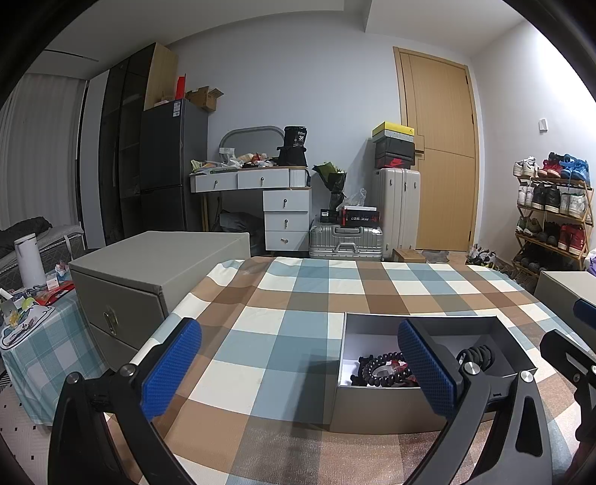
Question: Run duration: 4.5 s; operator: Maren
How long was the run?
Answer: 4.5 s

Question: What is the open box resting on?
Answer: It is resting on a checkered cloth in brown, blue and white.

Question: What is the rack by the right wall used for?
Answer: Storing shoes

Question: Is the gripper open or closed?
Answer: Open

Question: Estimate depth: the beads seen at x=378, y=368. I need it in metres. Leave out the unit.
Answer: 0.190

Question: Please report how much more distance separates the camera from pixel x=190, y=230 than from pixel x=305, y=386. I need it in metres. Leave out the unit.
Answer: 1.650

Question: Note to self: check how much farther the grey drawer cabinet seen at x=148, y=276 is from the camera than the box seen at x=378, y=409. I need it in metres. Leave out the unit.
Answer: 0.211

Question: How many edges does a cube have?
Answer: Twelve edges

